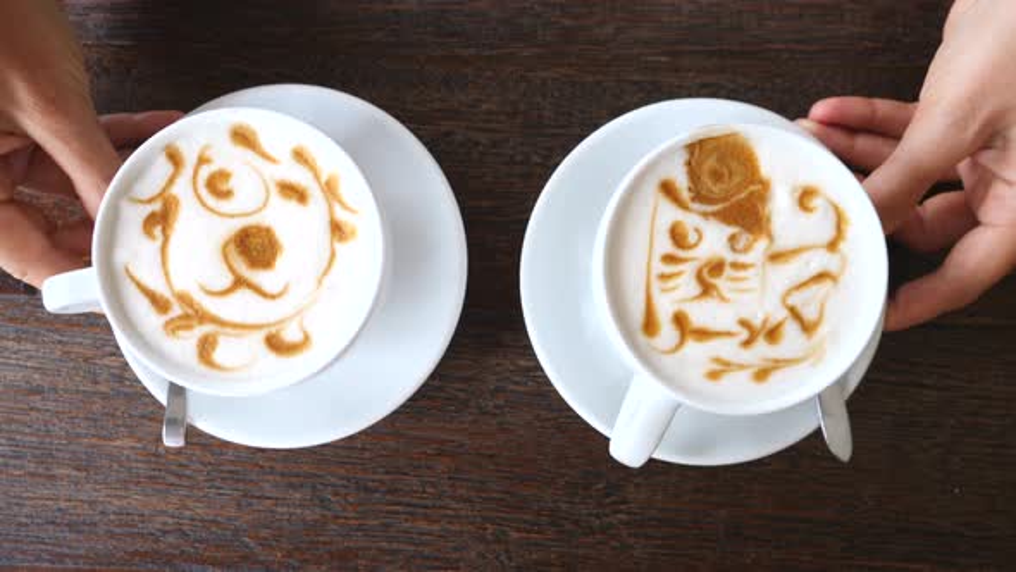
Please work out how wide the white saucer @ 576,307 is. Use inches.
I'd say 5.6 in.
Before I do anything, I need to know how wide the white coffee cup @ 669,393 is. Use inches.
Around 4.2 in across.
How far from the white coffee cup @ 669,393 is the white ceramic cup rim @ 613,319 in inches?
Roughly 1.3 in.
